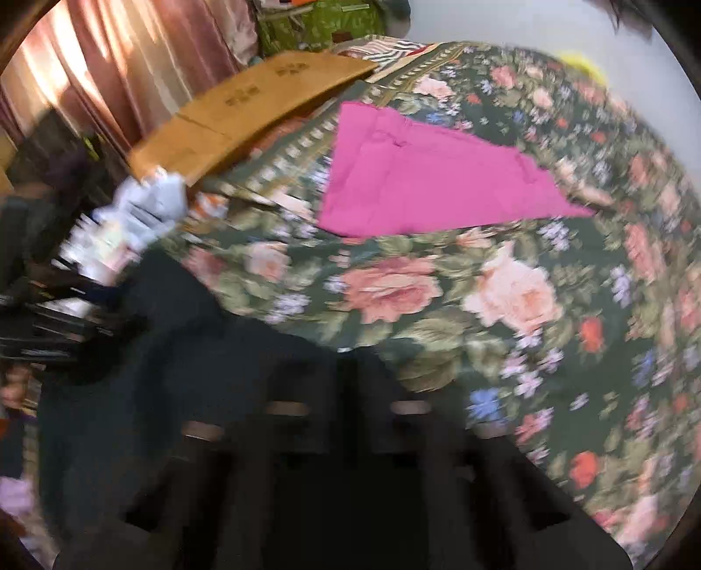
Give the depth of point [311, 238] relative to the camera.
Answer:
~21.3 cm
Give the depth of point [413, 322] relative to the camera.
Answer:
~14.2 cm
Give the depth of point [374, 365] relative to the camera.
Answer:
~10.4 cm
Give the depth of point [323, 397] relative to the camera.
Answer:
~8.4 cm
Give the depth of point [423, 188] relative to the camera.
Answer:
~23.1 cm
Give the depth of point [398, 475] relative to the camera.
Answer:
~5.3 cm
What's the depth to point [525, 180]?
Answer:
~23.6 cm
